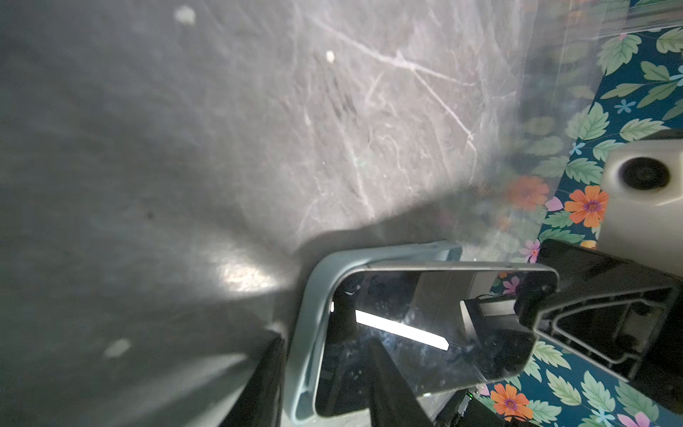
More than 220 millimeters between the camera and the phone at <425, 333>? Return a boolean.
false
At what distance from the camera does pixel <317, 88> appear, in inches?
The distance from the camera to pixel <317, 88> is 2.9 inches.
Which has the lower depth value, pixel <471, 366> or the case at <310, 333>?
Of pixel <471, 366> and the case at <310, 333>, the camera is closer to the case at <310, 333>.
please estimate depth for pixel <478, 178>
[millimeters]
From the lens, pixel <478, 178> is about 191 millimeters away.
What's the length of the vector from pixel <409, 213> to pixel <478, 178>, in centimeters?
Measured point to point, pixel <409, 213> and pixel <478, 178> are 9.7 centimeters apart.
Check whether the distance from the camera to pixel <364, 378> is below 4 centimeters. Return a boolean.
false
